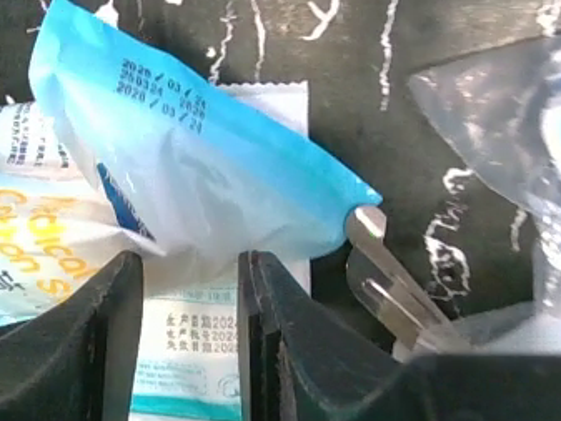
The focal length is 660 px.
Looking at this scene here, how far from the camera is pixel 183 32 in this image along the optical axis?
0.168 metres

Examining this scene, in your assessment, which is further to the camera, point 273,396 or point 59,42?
point 59,42

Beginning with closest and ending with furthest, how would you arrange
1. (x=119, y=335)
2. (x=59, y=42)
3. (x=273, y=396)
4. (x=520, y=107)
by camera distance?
1. (x=273, y=396)
2. (x=119, y=335)
3. (x=59, y=42)
4. (x=520, y=107)

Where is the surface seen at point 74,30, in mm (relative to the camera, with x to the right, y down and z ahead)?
(-45, -39, 138)

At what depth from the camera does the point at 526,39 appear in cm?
15.6

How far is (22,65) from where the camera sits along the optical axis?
0.177 metres

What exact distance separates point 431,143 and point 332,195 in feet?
0.095

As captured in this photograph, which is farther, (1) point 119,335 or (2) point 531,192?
(2) point 531,192

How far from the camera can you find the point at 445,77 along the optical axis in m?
0.161

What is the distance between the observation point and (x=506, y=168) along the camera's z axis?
0.165 metres

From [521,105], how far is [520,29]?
1.8cm

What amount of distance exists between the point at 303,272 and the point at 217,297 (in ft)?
0.085

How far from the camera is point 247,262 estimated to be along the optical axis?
5.31 inches

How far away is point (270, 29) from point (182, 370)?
10.0 centimetres

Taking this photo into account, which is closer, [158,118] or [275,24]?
[158,118]

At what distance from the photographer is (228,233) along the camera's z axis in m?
0.158

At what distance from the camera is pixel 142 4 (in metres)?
0.168

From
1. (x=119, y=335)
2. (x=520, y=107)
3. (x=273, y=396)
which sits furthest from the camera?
(x=520, y=107)

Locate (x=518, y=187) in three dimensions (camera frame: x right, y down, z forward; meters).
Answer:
(0.058, -0.006, 0.166)

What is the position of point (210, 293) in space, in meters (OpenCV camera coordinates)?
(-0.020, 0.023, 0.183)

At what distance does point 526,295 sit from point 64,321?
4.80 inches

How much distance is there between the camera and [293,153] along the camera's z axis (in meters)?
0.155

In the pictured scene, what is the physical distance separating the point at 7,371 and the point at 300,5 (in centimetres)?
11.8
